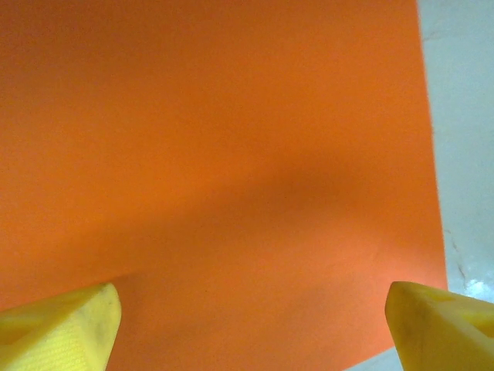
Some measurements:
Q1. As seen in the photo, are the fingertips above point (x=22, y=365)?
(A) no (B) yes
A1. B

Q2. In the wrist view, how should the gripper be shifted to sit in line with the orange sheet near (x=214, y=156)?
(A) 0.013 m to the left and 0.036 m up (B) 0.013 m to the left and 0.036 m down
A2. A

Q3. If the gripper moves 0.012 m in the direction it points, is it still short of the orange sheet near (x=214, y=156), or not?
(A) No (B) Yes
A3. B

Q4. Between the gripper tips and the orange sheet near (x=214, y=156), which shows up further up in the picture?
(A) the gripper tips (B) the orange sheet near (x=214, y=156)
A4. B

